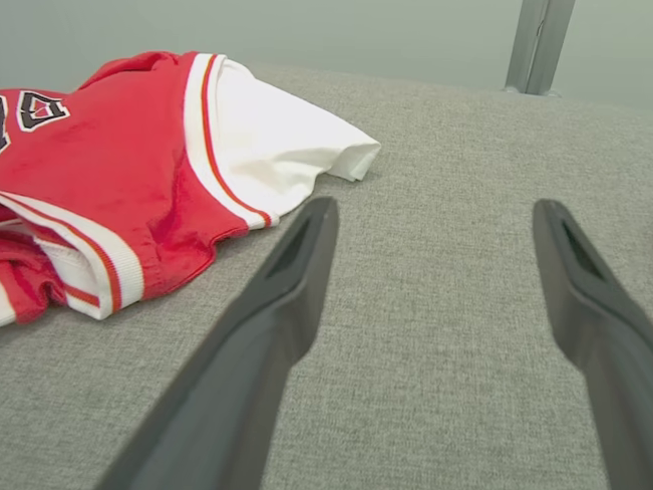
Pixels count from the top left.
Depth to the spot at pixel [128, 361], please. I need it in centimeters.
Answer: Approximately 21.5 centimeters.
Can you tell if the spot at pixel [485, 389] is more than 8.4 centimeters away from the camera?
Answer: Yes.
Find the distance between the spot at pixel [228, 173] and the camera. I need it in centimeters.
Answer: Approximately 28.7 centimeters.
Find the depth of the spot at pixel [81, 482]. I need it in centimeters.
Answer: Approximately 18.6 centimeters.
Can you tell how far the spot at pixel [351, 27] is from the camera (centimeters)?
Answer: Approximately 69.6 centimeters.
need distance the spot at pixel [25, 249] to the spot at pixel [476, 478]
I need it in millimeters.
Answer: Approximately 209 millimeters.
